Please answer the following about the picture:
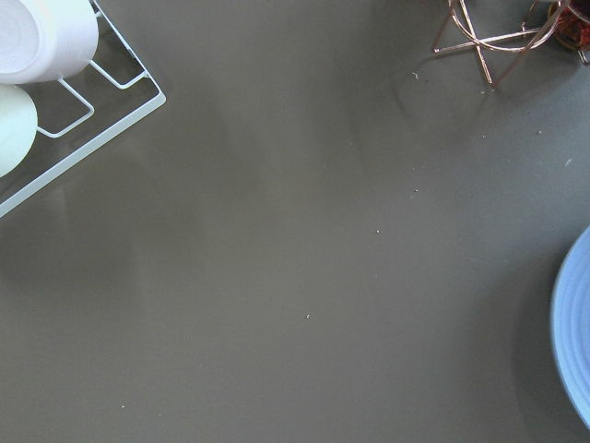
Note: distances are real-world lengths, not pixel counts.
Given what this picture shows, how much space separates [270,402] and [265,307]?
0.241ft

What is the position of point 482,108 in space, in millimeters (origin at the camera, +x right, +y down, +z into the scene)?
(165, -102, 377)

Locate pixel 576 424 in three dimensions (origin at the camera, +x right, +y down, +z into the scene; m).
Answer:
(0.218, 0.155, 0.329)

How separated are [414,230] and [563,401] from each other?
0.17 metres

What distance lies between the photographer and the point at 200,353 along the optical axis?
34.5cm

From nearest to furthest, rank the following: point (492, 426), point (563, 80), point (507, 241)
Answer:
1. point (492, 426)
2. point (507, 241)
3. point (563, 80)

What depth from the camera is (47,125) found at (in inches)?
14.98

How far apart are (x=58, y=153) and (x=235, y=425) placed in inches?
10.83

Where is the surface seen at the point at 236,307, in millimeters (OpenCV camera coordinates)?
(-48, 68, 350)

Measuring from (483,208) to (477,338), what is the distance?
4.21 inches

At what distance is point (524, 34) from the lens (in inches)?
15.20

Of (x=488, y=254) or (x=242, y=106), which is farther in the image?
(x=242, y=106)

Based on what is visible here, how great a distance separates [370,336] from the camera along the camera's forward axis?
0.34m

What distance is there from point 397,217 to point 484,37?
186mm

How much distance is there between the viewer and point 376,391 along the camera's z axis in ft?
1.10

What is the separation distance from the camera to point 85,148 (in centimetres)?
37.0

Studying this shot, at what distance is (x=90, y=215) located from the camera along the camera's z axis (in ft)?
1.21

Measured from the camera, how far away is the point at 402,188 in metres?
0.36

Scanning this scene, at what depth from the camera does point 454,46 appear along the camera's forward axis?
0.38 metres

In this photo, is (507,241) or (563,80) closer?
(507,241)

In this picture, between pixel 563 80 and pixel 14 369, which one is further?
pixel 563 80

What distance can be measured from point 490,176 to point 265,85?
21.2cm

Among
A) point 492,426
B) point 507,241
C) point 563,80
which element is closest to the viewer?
point 492,426
